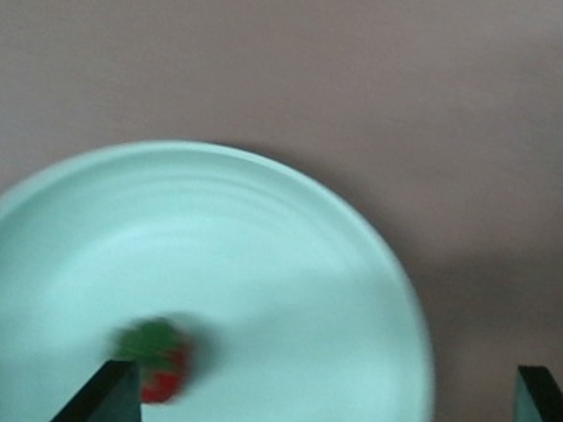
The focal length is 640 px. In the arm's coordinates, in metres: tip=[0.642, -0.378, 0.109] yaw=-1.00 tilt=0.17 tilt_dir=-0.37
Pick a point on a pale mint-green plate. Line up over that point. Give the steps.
Pale mint-green plate: pixel (281, 252)
Spot straight below the gripper: (311, 309)
Error right in the image ≈ -0.012 m
Error up in the image ≈ 0.024 m
Image right, in the arm's axes = (cos(yaw), sin(yaw)) = (cos(-1.00), sin(-1.00)) = (0.540, -0.841)
Image up, in the arm's axes = (-sin(yaw), cos(yaw)) = (0.841, 0.540)
Move = error right * image right + error up * image up = -0.012 * (0.540, -0.841) + 0.024 * (0.841, 0.540) = (0.014, 0.023) m
Target = tip + move = (0.642, -0.378) + (0.014, 0.023) = (0.656, -0.355) m
Distance to move = sqrt(0.014^2 + 0.023^2) = 0.027 m
Lined up to begin with (within 0.02 m)? 0.027 >= 0.02, so no
